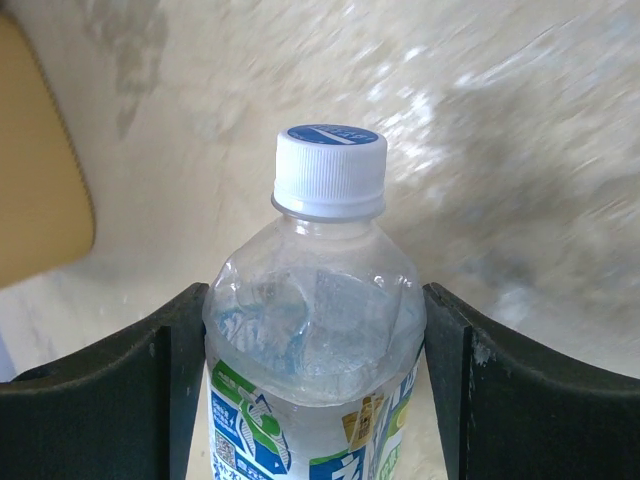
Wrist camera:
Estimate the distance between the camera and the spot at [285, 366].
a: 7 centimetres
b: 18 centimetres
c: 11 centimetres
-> c: 11 centimetres
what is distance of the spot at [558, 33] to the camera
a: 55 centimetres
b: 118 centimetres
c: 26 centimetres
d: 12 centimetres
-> d: 12 centimetres
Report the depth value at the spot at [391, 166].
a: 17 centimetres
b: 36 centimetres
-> a: 17 centimetres
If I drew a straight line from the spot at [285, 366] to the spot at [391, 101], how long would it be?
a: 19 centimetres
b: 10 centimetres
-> b: 10 centimetres
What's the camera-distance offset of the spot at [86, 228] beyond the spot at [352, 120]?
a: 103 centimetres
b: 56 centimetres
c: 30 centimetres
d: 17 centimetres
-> d: 17 centimetres
